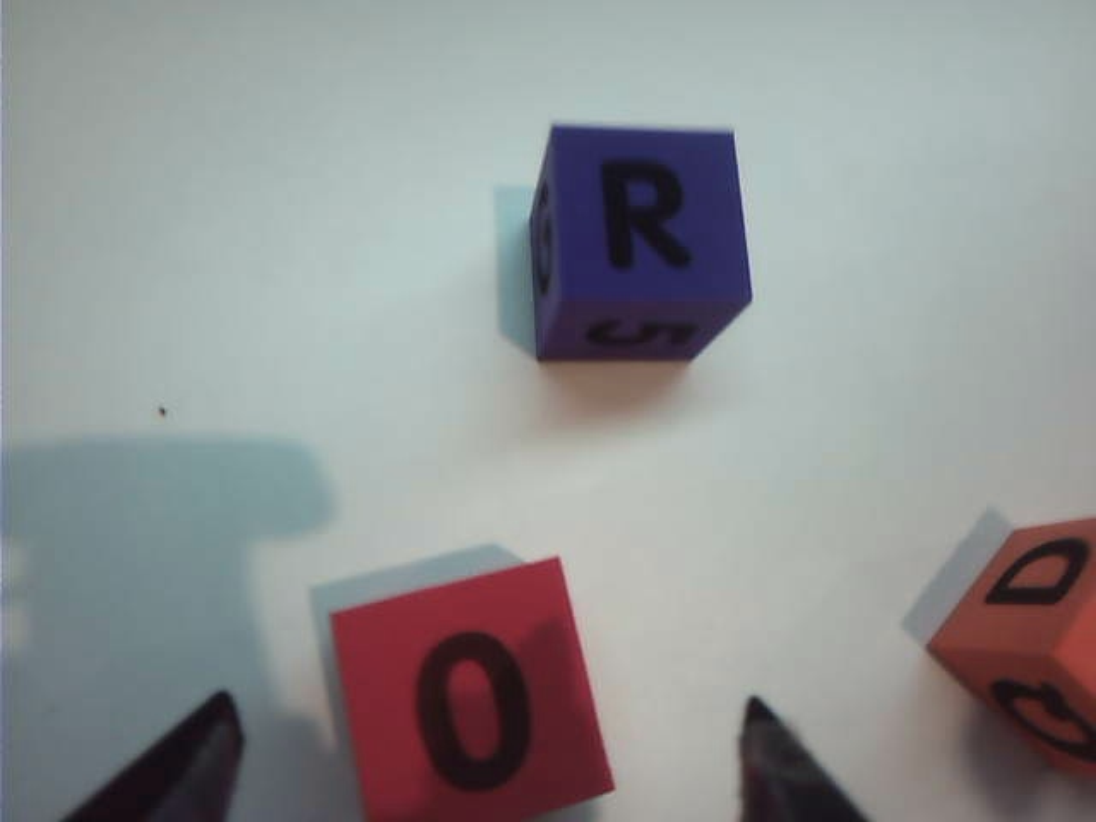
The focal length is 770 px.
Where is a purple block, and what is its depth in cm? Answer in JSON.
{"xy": [637, 230], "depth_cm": 19.9}
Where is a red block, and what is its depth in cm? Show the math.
Location: (466, 685)
Edge pixels: (351, 733), (586, 677)
Size in the image = √((586 - 351)² + (733 - 677)²) = 242 px
Real size ≈ 4.9 cm
Distance = focal length × real size / size in the image = 770 × 4.9 / 242 = 15.6 cm
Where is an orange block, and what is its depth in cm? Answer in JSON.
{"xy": [1018, 641], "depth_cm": 19.9}
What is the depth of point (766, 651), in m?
0.225
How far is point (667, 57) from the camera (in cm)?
27.6
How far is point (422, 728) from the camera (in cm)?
16.0
